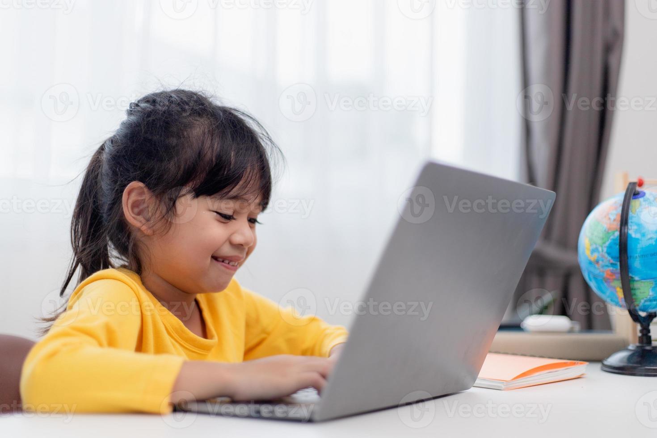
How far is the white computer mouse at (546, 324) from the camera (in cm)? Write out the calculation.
Endpoints: (520, 324), (579, 325)
Real size ~ 12.1 cm
Size in pixels = sqrt((579 - 520)**2 + (325 - 324)**2) = 59 px
Focal length ~ 600 px
Distance from the camera = focal length * real size / size in pixels = 600 * 12.1 / 59 = 123.1 cm
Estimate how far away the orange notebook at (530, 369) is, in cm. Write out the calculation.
Endpoints: (481, 366), (583, 375)
Real size ~ 15.1 cm
Size in pixels = sqrt((583 - 481)**2 + (375 - 366)**2) = 102 px
Distance from the camera = focal length * real size / size in pixels = 600 * 15.1 / 102 = 88.8 cm
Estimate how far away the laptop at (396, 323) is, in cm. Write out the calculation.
Endpoints: (177, 409), (553, 192)
Real size ~ 43.6 cm
Size in pixels = sqrt((553 - 177)**2 + (409 - 192)**2) = 434 px
Distance from the camera = focal length * real size / size in pixels = 600 * 43.6 / 434 = 60.3 cm
